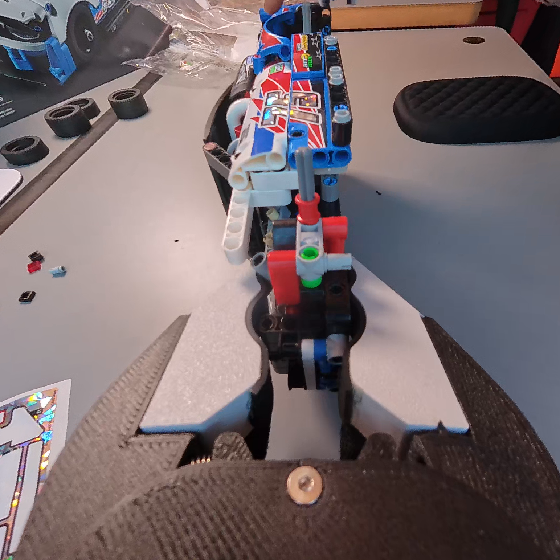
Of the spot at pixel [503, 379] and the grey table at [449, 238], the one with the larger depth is the grey table at [449, 238].
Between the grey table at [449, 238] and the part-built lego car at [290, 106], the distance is 16.9 centimeters.
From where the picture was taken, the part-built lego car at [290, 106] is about 12.7 centimeters away.
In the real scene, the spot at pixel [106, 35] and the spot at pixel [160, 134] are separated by 25.2 centimeters, point to point.
